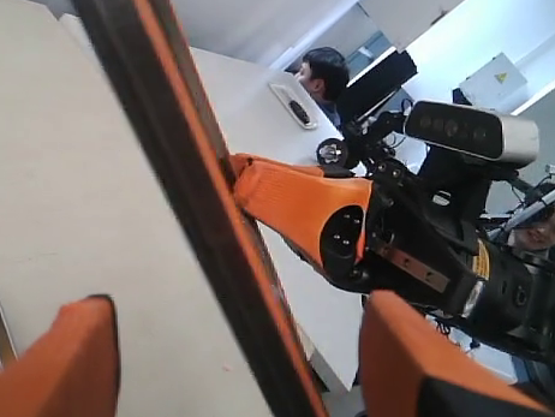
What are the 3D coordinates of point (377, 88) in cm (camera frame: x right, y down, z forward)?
(73.5, -88.6, 439.1)

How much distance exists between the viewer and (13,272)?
52.0 centimetres

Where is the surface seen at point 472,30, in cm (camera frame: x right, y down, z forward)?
(152.1, -139.6, 473.3)

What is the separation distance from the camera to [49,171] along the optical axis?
0.659 m

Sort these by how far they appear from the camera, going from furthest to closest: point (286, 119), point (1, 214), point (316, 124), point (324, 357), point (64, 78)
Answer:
point (316, 124)
point (286, 119)
point (324, 357)
point (64, 78)
point (1, 214)

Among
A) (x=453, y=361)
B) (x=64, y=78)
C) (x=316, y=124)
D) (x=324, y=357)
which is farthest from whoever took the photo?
(x=316, y=124)

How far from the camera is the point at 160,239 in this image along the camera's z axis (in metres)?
0.763

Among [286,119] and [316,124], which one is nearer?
[286,119]

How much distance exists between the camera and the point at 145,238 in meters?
0.733

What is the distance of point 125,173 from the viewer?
2.609 feet

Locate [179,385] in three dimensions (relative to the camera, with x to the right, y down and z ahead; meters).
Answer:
(-0.101, 0.182, 0.616)

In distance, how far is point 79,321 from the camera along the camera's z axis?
0.101 m

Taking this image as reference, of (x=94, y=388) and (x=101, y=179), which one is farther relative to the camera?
(x=101, y=179)

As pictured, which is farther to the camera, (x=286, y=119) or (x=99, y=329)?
(x=286, y=119)

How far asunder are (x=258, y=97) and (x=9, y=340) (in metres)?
1.426

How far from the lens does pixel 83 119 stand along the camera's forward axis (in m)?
0.802

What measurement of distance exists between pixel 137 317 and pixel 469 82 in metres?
4.877

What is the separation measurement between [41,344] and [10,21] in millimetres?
854

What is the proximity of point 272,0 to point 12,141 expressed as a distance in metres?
1.157

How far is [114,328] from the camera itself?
11.5cm

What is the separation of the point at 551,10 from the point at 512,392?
529.2 centimetres

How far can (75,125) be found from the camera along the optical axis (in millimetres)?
769

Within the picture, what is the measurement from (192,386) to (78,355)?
1.863ft
